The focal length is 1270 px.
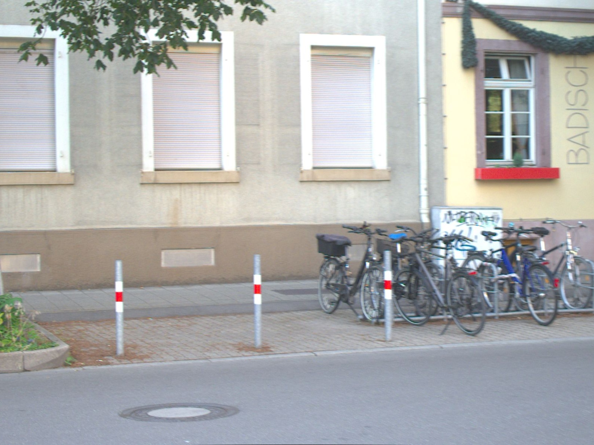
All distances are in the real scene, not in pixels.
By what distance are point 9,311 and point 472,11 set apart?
423 inches

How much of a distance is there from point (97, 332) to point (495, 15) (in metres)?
9.36

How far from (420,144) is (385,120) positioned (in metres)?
0.67

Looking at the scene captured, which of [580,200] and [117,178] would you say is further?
[580,200]

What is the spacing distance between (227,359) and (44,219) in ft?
22.2

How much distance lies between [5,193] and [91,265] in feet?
5.28

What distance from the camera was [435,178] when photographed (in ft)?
66.7

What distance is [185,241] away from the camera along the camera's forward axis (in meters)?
19.0

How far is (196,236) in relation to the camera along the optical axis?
19093 mm

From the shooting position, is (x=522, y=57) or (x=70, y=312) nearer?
(x=70, y=312)

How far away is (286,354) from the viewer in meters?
12.7

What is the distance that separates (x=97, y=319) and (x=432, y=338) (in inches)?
178

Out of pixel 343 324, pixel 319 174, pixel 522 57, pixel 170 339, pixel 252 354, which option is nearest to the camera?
pixel 252 354

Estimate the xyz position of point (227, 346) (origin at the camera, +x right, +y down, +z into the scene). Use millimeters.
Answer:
(-724, 1286, 13211)

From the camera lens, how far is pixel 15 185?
1824 cm

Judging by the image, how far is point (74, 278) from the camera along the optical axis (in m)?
18.5

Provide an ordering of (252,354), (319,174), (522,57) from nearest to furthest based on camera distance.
1. (252,354)
2. (319,174)
3. (522,57)

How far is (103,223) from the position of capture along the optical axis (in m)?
18.7

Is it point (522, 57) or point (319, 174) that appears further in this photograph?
point (522, 57)

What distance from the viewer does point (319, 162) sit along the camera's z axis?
64.8 feet

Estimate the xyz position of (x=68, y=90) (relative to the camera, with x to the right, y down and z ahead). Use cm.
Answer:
(-333, -192, 1850)

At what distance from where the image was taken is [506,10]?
67.7 ft

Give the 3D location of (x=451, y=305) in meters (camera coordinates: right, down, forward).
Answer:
(1.74, 0.93, 14.37)
